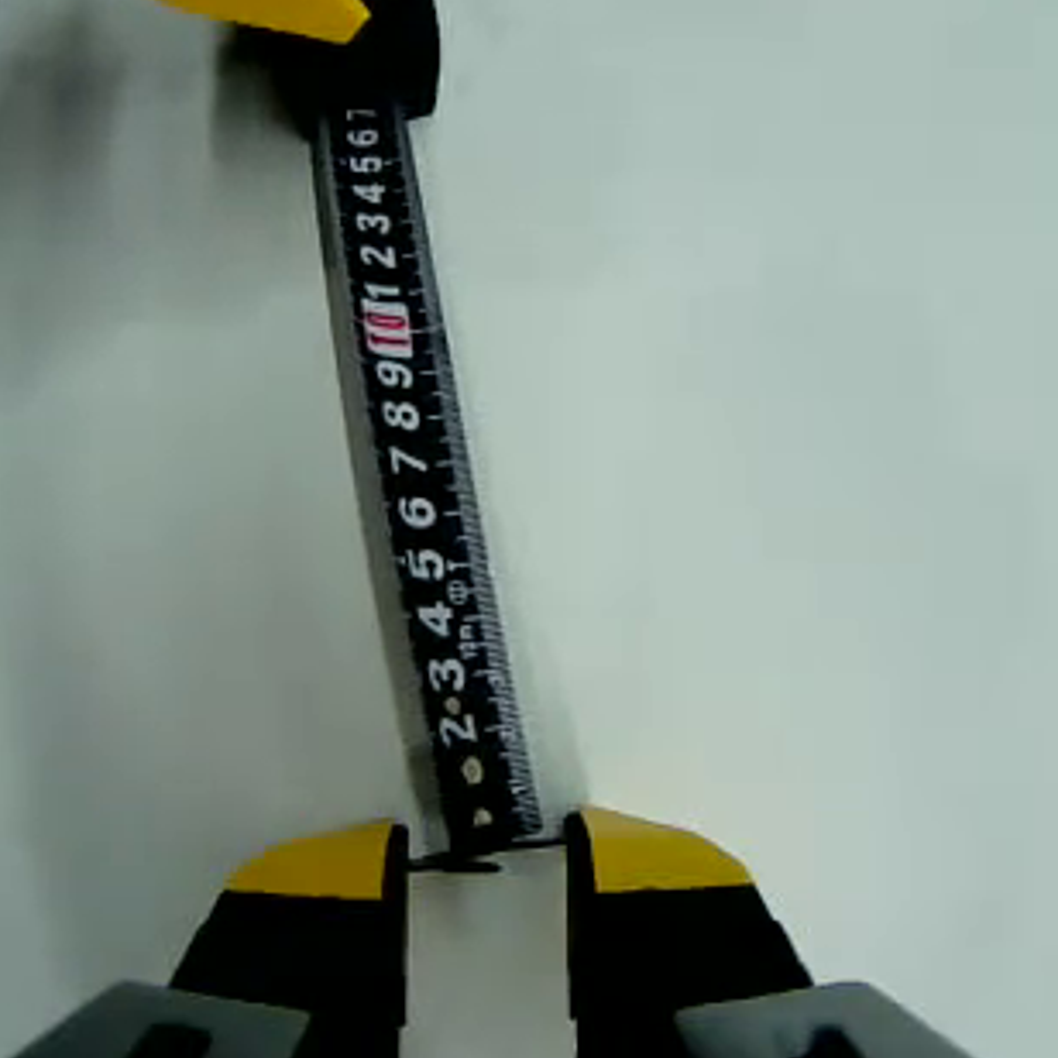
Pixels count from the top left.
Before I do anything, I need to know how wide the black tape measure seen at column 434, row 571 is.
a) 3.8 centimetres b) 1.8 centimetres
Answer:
b
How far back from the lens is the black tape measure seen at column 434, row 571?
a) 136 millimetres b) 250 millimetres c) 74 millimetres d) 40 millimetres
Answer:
a
